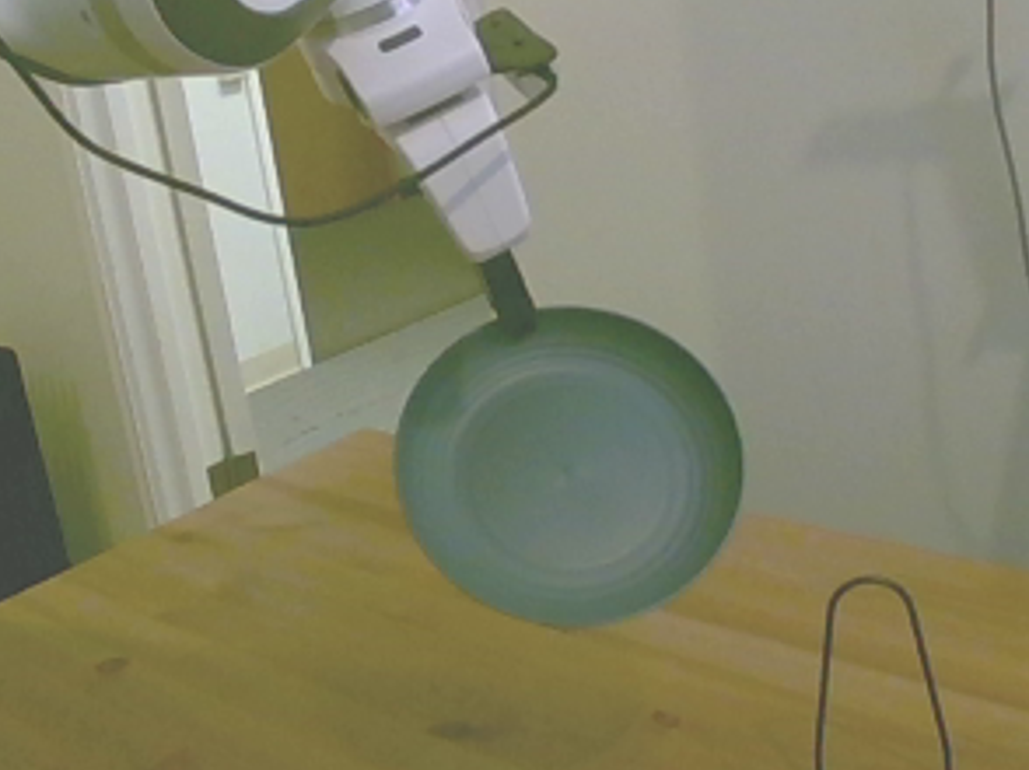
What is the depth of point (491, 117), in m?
0.65
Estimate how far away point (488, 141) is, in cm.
65.4
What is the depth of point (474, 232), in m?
0.67
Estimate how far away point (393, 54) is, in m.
0.66
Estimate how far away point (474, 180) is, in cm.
65.6
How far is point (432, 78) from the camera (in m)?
0.64
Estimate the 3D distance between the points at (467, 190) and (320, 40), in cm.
10.9
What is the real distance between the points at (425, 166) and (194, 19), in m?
0.13
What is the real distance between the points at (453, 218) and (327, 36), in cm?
11.2
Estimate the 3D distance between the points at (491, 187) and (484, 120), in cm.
3.2
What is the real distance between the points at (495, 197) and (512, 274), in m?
0.12
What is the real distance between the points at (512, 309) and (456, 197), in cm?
14.9
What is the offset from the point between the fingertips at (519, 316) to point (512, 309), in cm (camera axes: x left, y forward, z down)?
0.4, -1.4, -0.4
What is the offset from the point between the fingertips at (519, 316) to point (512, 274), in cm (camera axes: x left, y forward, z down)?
0.3, -2.7, -2.5
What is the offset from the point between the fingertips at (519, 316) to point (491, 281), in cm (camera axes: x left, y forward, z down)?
1.5, -3.0, -2.1
